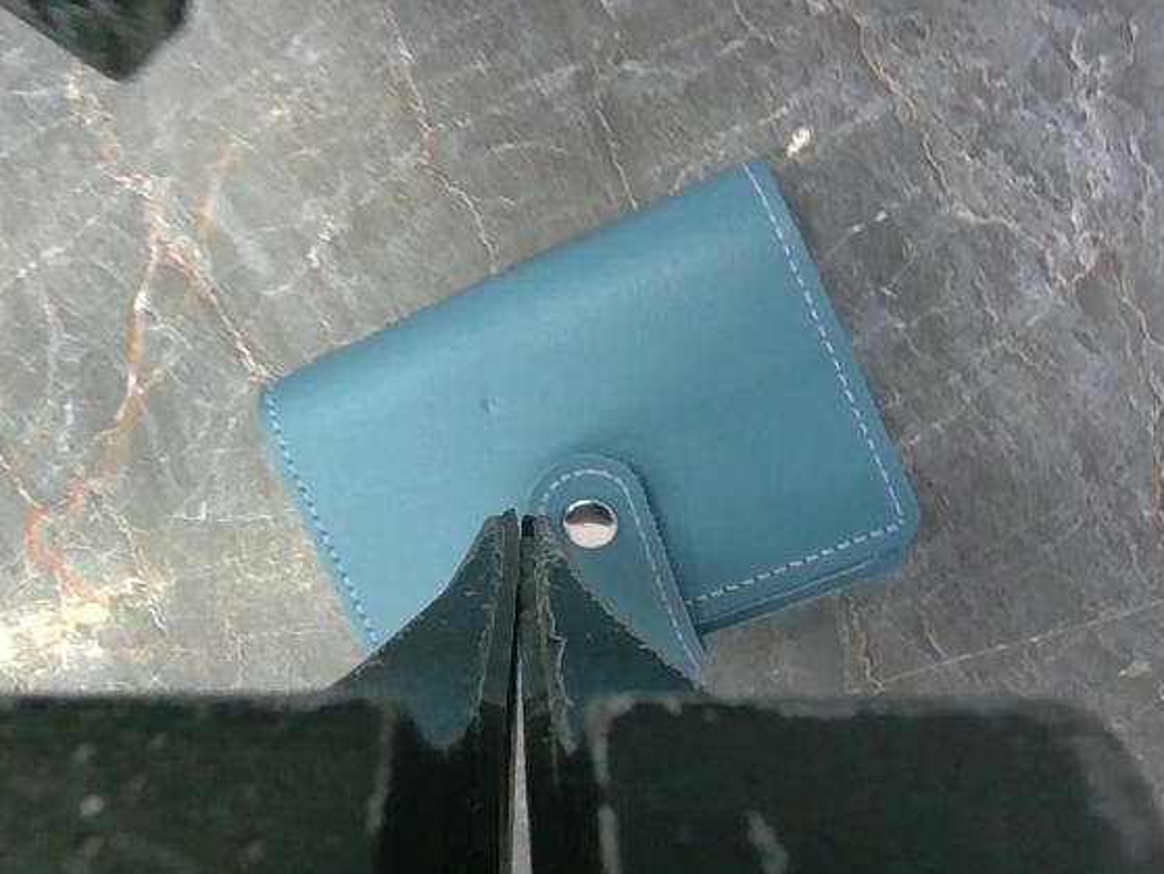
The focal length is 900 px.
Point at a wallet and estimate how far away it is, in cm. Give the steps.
Location: (622, 397)
Endpoints: (337, 587), (852, 354)
Apparent size = √((852 − 337)² + (587 − 354)²) = 565 px
Real size ≈ 10.4 cm
Depth = focal length × real size ÷ apparent size = 900 × 10.4 ÷ 565 = 16.6 cm
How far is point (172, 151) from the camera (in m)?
0.187
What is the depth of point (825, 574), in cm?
16.0
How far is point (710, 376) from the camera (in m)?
0.157
